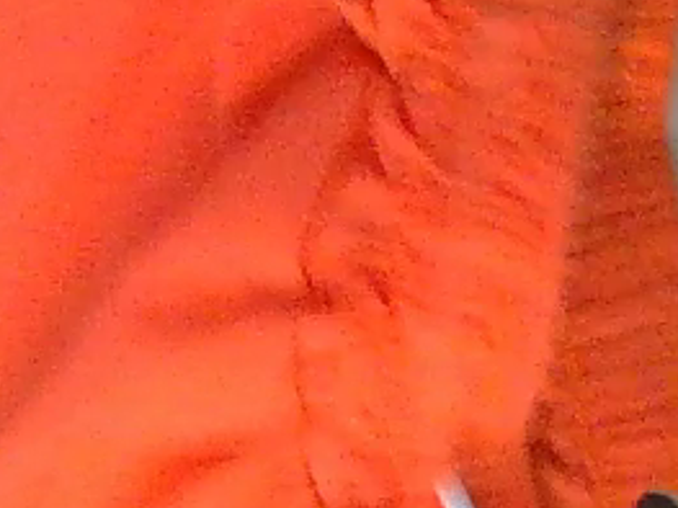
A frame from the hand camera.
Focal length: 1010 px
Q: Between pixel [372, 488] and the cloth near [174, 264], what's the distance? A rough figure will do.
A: roughly 7 centimeters
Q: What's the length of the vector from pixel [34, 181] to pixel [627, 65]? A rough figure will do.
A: roughly 17 centimeters
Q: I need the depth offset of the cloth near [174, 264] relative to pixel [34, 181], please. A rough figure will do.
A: roughly -5 centimeters
